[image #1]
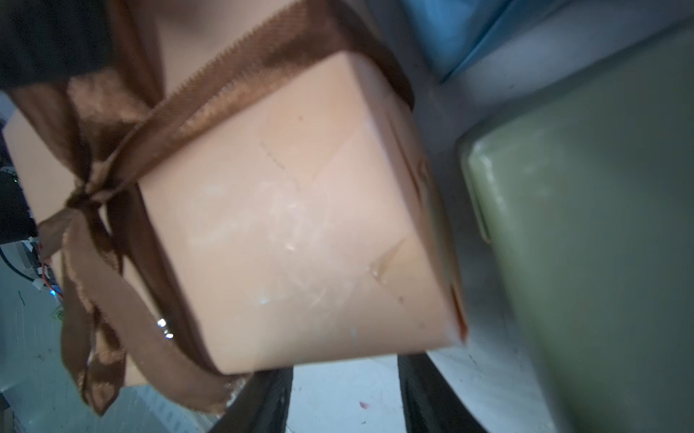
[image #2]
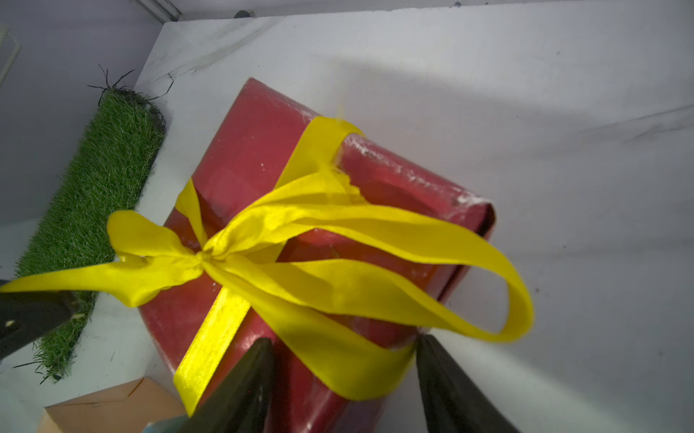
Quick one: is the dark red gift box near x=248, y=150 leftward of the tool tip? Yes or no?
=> Yes
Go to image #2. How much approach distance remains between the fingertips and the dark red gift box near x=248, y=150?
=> About 2.2 inches
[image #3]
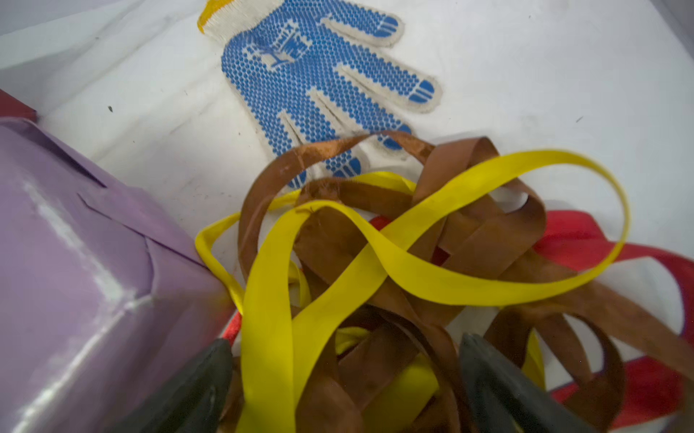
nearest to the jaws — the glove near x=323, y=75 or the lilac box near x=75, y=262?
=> The lilac box
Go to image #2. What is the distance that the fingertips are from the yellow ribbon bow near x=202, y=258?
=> About 2.6 inches
